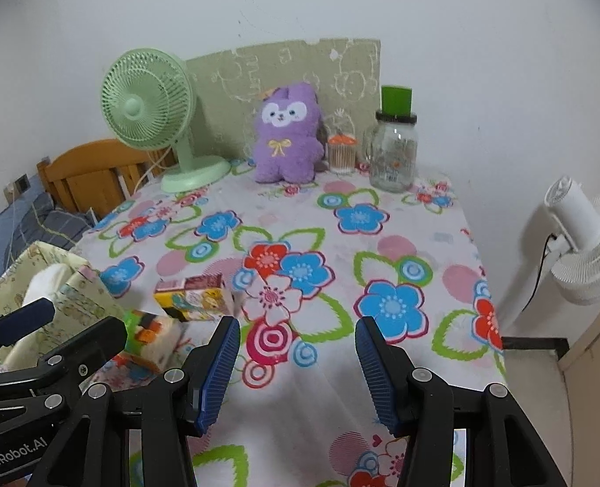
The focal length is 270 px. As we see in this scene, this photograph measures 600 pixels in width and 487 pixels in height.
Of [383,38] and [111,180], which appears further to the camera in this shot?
[111,180]

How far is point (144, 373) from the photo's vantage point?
0.21m

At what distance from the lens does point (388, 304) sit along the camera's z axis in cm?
27.0

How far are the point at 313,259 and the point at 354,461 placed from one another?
234 mm

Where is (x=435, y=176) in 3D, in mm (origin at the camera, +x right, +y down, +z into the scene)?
(291, -147, 519)

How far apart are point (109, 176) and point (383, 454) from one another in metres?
1.05

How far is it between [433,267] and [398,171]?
0.644 ft

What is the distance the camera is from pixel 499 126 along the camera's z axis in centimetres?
43.8

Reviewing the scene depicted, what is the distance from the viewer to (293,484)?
0.14 meters

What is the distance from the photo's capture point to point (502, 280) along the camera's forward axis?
2.177 ft

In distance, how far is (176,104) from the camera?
1.314 feet

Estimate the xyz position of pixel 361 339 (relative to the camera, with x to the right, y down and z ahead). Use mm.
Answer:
(27, 42, 111)

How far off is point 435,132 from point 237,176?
0.45 meters

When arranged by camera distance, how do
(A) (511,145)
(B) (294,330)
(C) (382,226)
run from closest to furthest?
(B) (294,330)
(C) (382,226)
(A) (511,145)

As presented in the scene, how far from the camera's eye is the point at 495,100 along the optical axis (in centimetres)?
40.7

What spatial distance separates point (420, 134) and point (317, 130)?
0.23m

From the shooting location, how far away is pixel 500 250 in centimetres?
61.2

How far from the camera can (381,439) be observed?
16.1cm

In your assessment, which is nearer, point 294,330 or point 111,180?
point 294,330

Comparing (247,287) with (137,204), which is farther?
(137,204)

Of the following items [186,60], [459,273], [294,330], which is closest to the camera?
[294,330]

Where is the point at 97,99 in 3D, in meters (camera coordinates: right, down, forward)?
(-0.671, -0.494, 0.618)

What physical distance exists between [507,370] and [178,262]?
1.25 m
